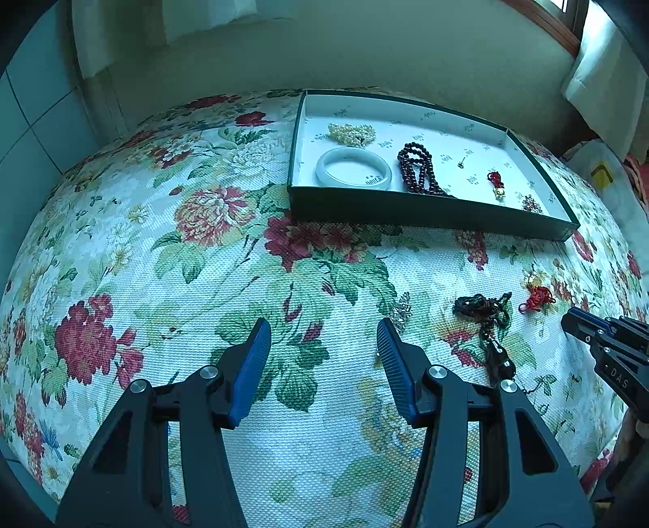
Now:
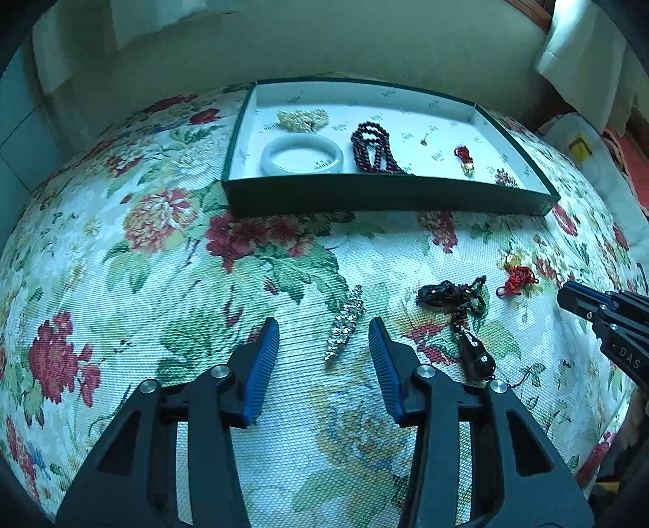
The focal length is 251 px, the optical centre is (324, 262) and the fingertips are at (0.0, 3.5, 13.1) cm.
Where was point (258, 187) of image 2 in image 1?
[316, 196]
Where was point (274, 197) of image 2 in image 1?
[332, 206]
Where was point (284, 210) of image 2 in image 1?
[340, 219]
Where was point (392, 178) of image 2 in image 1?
[436, 200]
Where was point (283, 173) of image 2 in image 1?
[339, 184]
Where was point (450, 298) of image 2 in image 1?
[480, 310]
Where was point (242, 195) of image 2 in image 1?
[300, 201]
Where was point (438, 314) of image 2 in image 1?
[470, 322]
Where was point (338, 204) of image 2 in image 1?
[387, 218]
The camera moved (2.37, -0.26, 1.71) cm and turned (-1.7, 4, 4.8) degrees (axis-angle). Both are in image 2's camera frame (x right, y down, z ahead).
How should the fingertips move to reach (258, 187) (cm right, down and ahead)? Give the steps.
Same point in image 1: (316, 196)
Lens distortion: too large to triangulate
Estimated depth ≈ 14.5 cm
Right of the camera ≈ -4.0 cm
Down from the camera ≈ -4.6 cm
Offset = (right, down, depth) − fingertips = (-4.0, -4.6, 14.5) − (0.0, 3.5, 13.1) = (-4.0, -8.1, 1.4) cm
If I closed now, would that point be between the fingertips? no
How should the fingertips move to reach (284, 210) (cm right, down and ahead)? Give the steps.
Same point in image 1: (340, 219)
Lens distortion: small
Without the rotation = (340, 219) rotated by (1.7, -4, -4.8) degrees = (319, 211)
Parallax in x = 319 − 284 = 35 px
Pixels from centre = 319 − 324 = -5 px
Depth = (focal length × move right − pixels from centre × move ahead) ÷ parallax = (251 × 2.37 − (-5) × 1.71) ÷ 35 = (594.87 − (-8.55)) ÷ 35 = 603.42 ÷ 35 = 17.2 cm
Right of the camera = (x − centre x) × depth ÷ focal length = (284 − 324) × 17.2 ÷ 251 = -2.7 cm
Down from the camera = (y − centre y) × depth ÷ focal length = (210 − 262) × 17.2 ÷ 251 = -3.6 cm
Offset = (right, down, depth) − fingertips = (-2.7, -3.6, 17.2) − (0.0, 3.5, 13.1) = (-2.7, -7.1, 4.1) cm
If I closed now, would that point be between the fingertips? no
